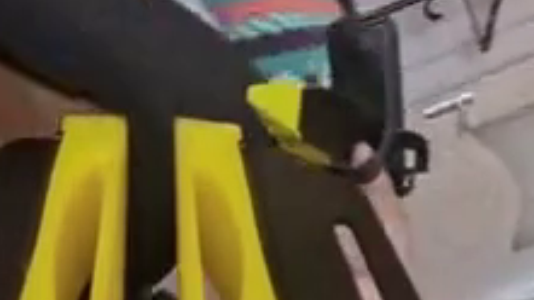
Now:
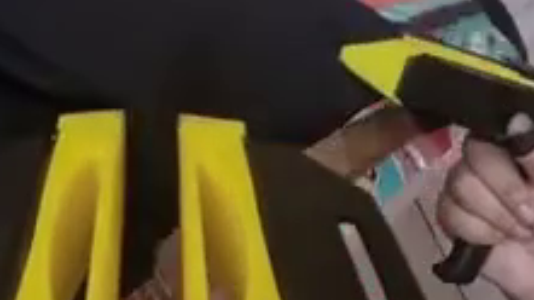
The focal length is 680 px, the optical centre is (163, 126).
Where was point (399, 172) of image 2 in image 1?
hidden
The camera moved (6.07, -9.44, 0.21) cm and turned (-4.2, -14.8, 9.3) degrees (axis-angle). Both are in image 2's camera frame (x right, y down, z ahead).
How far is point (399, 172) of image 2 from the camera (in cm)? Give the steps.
Match in image 1: hidden, so can't triangulate
Depth by eye ≈ 84.6 cm
